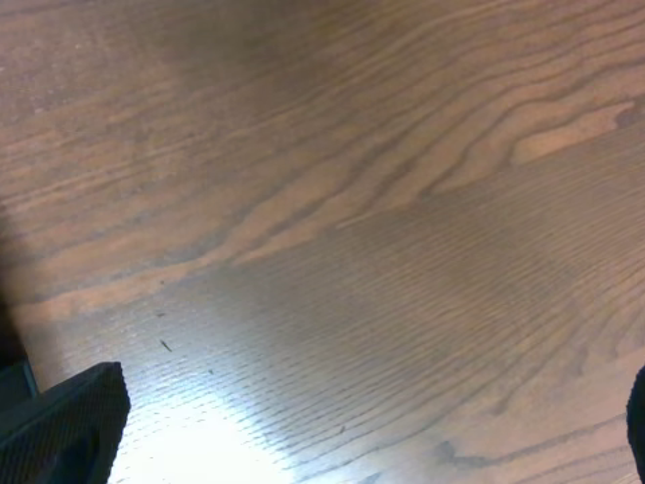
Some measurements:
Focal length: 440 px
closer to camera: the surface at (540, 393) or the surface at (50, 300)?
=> the surface at (50, 300)
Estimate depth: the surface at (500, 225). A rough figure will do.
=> 13 in
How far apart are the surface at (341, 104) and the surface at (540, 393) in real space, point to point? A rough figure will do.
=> 11 in
